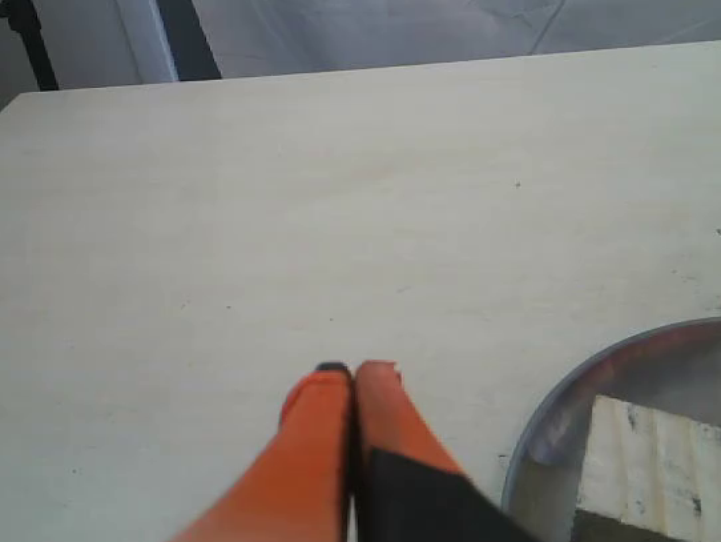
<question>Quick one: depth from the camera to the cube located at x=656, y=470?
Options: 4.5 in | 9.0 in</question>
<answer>9.0 in</answer>
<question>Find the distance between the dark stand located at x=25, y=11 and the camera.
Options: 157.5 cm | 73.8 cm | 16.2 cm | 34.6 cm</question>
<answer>73.8 cm</answer>
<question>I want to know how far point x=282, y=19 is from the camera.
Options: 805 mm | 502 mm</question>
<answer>805 mm</answer>
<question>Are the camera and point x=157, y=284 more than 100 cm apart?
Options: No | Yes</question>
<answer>No</answer>
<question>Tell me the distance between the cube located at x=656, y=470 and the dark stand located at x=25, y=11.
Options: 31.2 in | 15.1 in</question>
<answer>31.2 in</answer>
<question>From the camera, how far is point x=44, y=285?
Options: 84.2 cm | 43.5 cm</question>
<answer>43.5 cm</answer>
